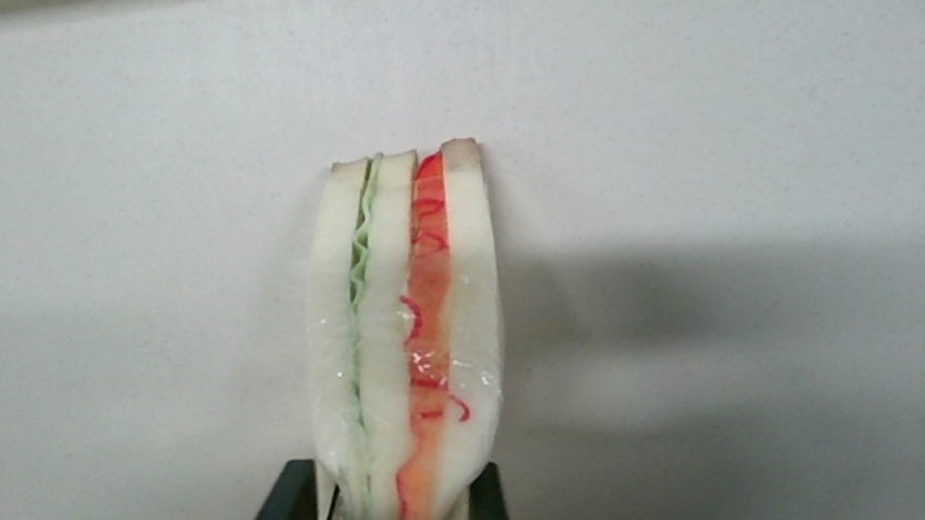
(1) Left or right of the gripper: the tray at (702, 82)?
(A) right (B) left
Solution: A
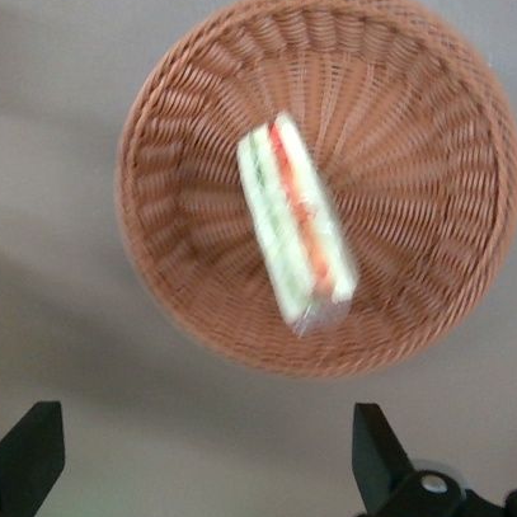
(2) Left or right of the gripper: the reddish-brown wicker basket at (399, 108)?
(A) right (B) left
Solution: A
